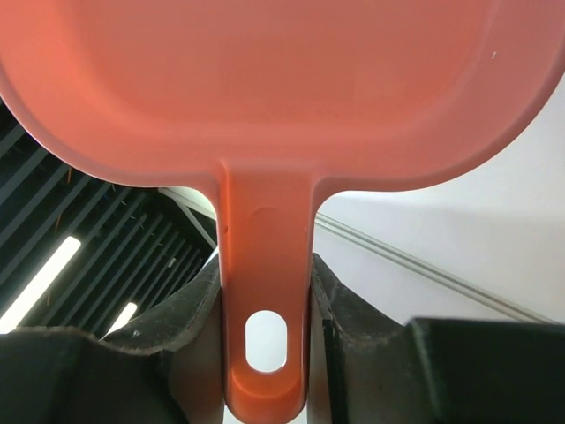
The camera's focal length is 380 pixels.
Checking: how far is point (271, 223) from my camera right now in centimeters? Answer: Point (271, 223) lies at roughly 10.4 cm from the camera.
Tell me the distance from the viewpoint to point (536, 65). Report lengths in centimeters. Answer: Along the camera's viewing axis, point (536, 65) is 9.2 cm out.
camera-to-point (111, 219) minus camera-to-point (335, 112) in centimeters? Answer: The depth offset of point (111, 219) relative to point (335, 112) is 198.4 cm.
Estimate how far from the lens point (399, 285) is. Report lengths in centimeters. Answer: In camera coordinates, point (399, 285) has a depth of 108.3 cm.
Checking: how far is point (267, 185) from my camera right now in centimeters? Answer: As far as I can tell, point (267, 185) is 10.1 cm from the camera.
Range to point (138, 34) in centimeters? Answer: The range from the camera to point (138, 34) is 10.3 cm.
